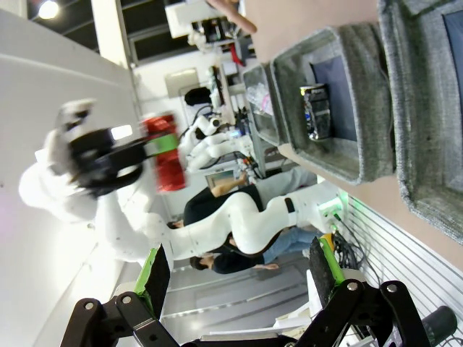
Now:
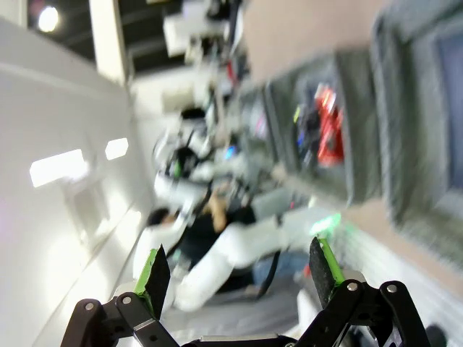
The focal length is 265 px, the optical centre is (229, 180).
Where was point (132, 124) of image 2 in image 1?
[135, 108]
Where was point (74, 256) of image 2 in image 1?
[82, 244]
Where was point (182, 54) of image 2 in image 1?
[185, 39]
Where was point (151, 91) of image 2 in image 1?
[154, 76]
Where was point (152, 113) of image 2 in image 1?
[156, 96]
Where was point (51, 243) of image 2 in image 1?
[58, 232]
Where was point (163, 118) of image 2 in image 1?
[168, 101]
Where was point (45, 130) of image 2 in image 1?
[49, 119]
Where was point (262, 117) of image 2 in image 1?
[267, 94]
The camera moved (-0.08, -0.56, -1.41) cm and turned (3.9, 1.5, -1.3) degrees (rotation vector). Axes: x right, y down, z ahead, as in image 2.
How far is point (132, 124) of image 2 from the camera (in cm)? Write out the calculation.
Same point in image 1: (135, 108)
Lens distortion: too large to triangulate
Depth ≈ 622.5 cm
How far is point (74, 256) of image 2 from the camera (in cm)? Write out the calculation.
Same point in image 1: (82, 244)
Lens distortion: too large to triangulate
Depth ≈ 249.7 cm
